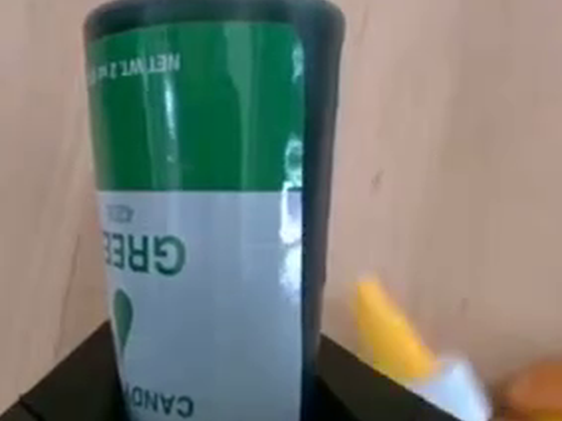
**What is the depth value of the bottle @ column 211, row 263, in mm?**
71

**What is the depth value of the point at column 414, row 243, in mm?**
188

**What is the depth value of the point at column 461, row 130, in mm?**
195

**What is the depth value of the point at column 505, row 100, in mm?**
199

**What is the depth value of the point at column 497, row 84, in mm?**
199

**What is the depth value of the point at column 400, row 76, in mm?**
193

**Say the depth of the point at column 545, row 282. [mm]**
195

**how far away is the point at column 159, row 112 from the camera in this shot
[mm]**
69

